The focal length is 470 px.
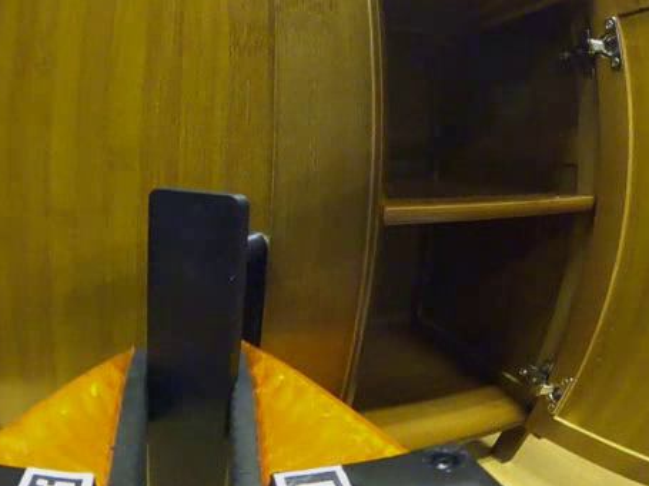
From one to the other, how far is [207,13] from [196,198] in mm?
96

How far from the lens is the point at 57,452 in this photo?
7.9 cm

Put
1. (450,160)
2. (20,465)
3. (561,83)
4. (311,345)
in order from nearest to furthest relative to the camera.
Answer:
(20,465) → (311,345) → (561,83) → (450,160)

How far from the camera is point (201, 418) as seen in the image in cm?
12.3

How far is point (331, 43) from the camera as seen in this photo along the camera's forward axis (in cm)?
12.8

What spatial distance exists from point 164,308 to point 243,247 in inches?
1.13

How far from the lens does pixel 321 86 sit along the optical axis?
0.435ft

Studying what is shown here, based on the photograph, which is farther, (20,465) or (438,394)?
(438,394)

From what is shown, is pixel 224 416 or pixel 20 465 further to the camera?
pixel 224 416

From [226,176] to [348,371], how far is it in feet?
0.294

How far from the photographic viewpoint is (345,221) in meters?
0.138

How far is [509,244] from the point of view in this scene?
0.558 meters

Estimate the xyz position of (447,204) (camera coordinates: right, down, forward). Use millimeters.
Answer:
(95, -29, 345)

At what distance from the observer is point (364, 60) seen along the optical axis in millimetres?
126

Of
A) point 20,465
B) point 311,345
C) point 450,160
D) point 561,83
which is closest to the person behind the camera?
point 20,465

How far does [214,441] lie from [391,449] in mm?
57

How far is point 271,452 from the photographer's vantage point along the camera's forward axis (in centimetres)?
9.4

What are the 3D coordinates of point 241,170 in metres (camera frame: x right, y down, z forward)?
(-0.029, -0.029, 0.156)

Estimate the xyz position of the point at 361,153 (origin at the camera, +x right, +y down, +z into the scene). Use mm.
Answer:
(11, -29, 132)

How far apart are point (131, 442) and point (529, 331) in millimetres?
514

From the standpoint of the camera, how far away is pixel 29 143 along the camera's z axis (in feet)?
0.633

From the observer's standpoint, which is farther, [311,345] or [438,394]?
[438,394]

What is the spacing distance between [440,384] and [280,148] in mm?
530
